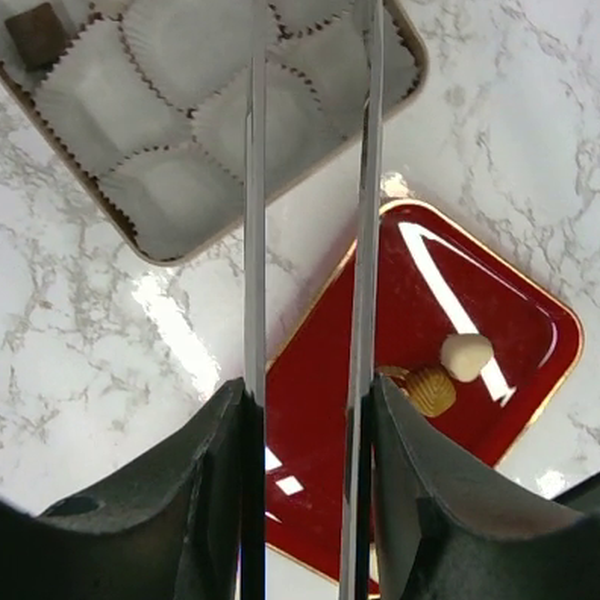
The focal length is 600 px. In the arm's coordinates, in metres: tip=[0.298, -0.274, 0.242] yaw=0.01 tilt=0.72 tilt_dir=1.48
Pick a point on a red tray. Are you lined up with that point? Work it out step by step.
Red tray: at (446, 285)
Going straight down, the gripper lands at: (281, 283)
Gap right in the image: about 0.106 m
Gap up in the image: about -0.002 m
Image right, in the arm's axes = (cos(yaw), sin(yaw)) = (cos(0.01), sin(0.01)) = (1.000, 0.010)
Image up, in the arm's axes = (-sin(yaw), cos(yaw)) = (-0.010, 1.000)
Move = gap right * image right + gap up * image up = 0.106 * (1.000, 0.010) + (-0.002) * (-0.010, 1.000) = (0.106, -0.001) m
Target = tip + move = (0.298, -0.274) + (0.106, -0.001) = (0.404, -0.275) m
Distance to move = sqrt(0.106^2 + (-0.001)^2) = 0.106 m
Lined up (within 0.02 m)? 0.106 >= 0.02, so no
